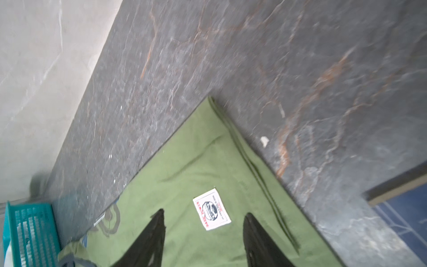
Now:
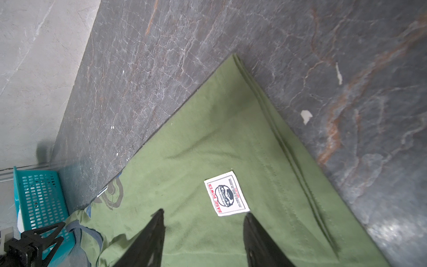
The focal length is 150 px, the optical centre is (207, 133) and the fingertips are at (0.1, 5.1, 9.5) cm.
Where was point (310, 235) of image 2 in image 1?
[276, 237]
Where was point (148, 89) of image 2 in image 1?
[143, 122]
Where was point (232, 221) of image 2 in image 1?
[218, 233]
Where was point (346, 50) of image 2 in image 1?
[284, 94]
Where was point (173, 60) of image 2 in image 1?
[163, 98]
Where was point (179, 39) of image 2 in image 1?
[168, 82]
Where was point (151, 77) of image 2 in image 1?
[145, 112]
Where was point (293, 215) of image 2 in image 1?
[263, 221]
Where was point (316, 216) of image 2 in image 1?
[279, 220]
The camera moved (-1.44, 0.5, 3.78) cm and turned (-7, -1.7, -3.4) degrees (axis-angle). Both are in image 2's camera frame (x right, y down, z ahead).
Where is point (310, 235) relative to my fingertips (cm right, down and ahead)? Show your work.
In image 1: (276, 237)
Lens distortion: small
With the camera's turn undone = (276, 237) rotated by (7, 1.7, 3.4) degrees = (271, 217)
Disparity in x = 271 − 310 = -39 px
Pixels from centre = 271 − 207 = 64 px
Depth = (focal length × move right − pixels from centre × move ahead) / disparity = (150 × (-1.44) − 64 × 3.78) / (-39) = (-216 − 241.92) / (-39) = -457.92 / (-39) = 11.7 cm
Right of the camera ≈ 8.1 cm
Down from the camera ≈ 7.4 cm
Offset = (right, down, depth) − fingertips = (8.1, 7.4, 11.7) − (0.1, 5.1, 9.5) = (8.0, 2.3, 2.2) cm
Would the fingertips close on that exact spot? no
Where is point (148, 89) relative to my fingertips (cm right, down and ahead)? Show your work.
In image 1: (143, 122)
Lens distortion: small, but non-square pixels can throw off triangulation
Depth ≈ 23.6 cm
Right of the camera ≈ -9.2 cm
Down from the camera ≈ -6.5 cm
Offset = (right, down, depth) − fingertips = (-9.2, -6.5, 23.6) − (0.1, 5.1, 9.5) = (-9.3, -11.6, 14.1) cm
Would the fingertips close on that exact spot? no
